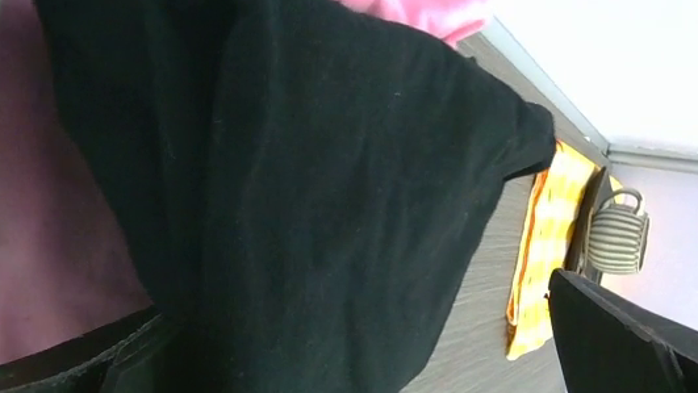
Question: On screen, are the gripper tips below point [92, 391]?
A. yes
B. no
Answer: B. no

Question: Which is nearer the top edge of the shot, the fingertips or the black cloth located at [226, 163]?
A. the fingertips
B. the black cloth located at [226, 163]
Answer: B. the black cloth located at [226, 163]

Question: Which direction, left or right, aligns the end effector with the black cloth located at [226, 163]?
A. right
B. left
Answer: B. left

